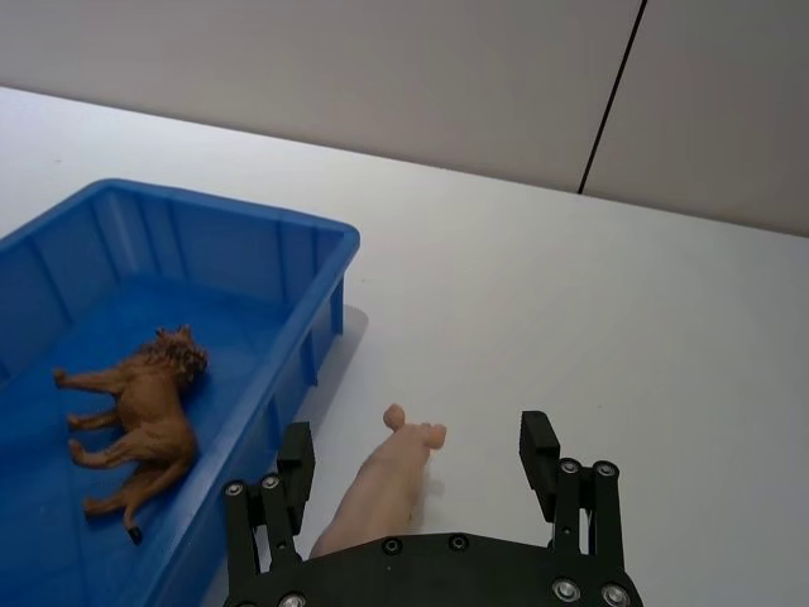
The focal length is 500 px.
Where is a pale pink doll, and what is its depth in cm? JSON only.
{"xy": [381, 474], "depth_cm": 20.6}
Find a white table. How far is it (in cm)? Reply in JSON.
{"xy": [607, 329], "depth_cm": 36.4}
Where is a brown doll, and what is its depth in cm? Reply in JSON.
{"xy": [139, 412], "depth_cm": 23.7}
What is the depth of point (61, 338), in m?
0.301
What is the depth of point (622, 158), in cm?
49.9
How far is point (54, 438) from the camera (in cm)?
25.5
